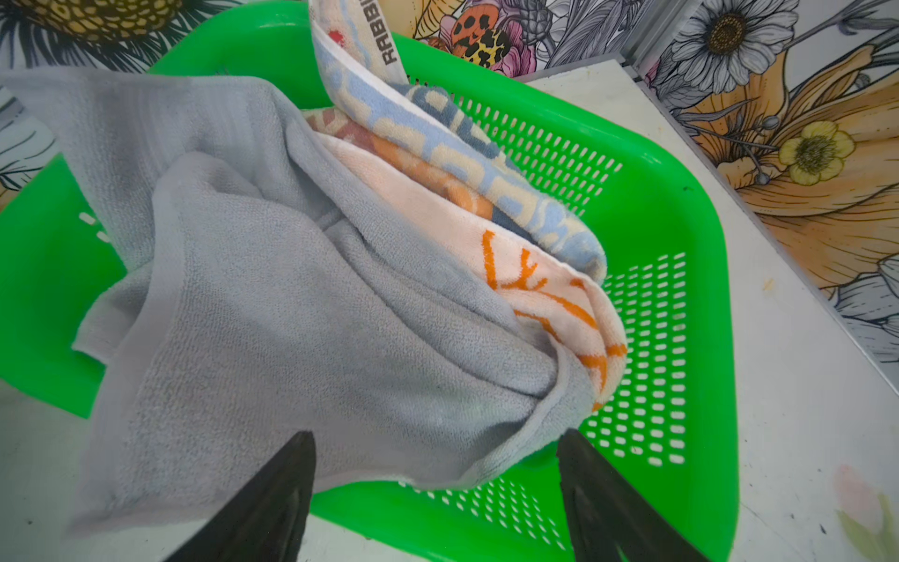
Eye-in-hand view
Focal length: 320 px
Suppose you stand behind the camera facing the same way. Which shoulder, left or right, is the light grey towel at column 288, row 314 farther from?
=> Right.
Suppose the light grey towel at column 288, row 314 and a cup placed at the exact middle of the image trade positions. Which way does the light grey towel at column 288, row 314 travel, left or right?
=> Right.
